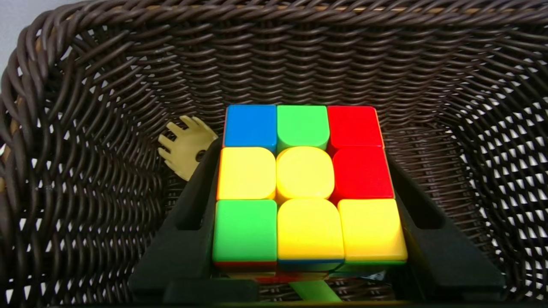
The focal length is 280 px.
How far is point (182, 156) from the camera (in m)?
0.195
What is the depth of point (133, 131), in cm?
17.1
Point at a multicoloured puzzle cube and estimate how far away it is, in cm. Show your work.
Location: (307, 216)
Edges: (217, 190), (393, 192)
Size in the image = √((393 − 217)² + (192 − 190)²) = 176 px
Actual size ≈ 5.8 cm
Depth = focal length × actual size ÷ size in the image = 280 × 5.8 ÷ 176 = 9.2 cm
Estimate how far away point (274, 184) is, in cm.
9.1
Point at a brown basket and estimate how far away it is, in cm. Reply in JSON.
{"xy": [122, 64], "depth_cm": 14.6}
